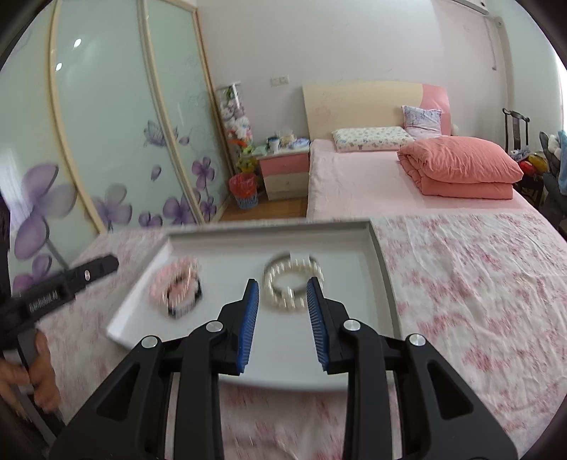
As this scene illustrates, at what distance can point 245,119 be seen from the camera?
72.51 inches

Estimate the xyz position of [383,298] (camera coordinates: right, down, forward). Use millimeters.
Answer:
(101, 70, 196)

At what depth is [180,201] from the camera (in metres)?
1.480

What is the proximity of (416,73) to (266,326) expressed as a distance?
2.397 meters

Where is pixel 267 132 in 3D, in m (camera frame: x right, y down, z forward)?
(-0.162, -0.976, 2.041)

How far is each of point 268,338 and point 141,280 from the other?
0.696ft

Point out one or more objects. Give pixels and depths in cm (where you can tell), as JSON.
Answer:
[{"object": "floral cloth", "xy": [478, 283]}, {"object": "pearl bracelets", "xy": [289, 283]}, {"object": "tray", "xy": [381, 269], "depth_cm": 21.6}]

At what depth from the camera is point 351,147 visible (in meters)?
1.526

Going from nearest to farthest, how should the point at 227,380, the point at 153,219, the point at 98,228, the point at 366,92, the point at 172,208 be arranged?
the point at 227,380, the point at 98,228, the point at 153,219, the point at 172,208, the point at 366,92

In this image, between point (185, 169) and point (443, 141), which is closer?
point (443, 141)

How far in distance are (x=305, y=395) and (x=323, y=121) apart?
2.062 metres

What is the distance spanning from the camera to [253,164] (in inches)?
79.20

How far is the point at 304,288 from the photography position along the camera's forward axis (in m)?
0.234

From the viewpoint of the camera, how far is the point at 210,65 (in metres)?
1.662

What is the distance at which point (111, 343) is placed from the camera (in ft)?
0.645

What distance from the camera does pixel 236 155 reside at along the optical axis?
2059 millimetres

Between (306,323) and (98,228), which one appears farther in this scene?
(98,228)

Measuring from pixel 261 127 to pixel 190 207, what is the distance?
42.43 inches
